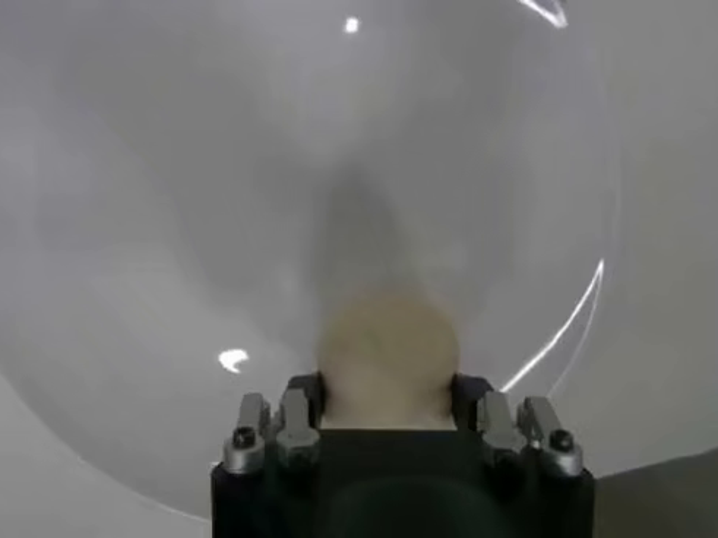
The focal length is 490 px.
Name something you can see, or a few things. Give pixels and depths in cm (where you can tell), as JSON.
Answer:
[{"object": "pale bun", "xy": [385, 351]}, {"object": "plate", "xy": [152, 220], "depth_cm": 24.0}]

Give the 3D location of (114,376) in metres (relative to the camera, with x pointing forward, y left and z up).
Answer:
(0.240, 0.121, -0.053)

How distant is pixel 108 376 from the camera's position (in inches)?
9.45

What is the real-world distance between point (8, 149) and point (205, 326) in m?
0.118

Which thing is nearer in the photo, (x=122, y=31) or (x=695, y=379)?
(x=122, y=31)

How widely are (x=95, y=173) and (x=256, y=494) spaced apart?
176mm

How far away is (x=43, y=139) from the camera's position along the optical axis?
0.733 ft

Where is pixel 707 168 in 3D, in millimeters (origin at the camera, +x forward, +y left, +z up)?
(285, -207, 60)

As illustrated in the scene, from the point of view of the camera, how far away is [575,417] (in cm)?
27.5

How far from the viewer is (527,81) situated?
25.6 centimetres

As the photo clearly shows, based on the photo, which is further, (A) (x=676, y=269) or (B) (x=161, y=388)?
(A) (x=676, y=269)

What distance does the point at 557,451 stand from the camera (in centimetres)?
14.8

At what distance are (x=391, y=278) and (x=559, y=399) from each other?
12.0 centimetres

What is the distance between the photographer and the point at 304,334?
252mm

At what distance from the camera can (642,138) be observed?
27.9 cm

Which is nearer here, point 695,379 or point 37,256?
point 37,256

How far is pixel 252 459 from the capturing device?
144mm

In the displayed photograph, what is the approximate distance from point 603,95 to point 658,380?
6.67 inches
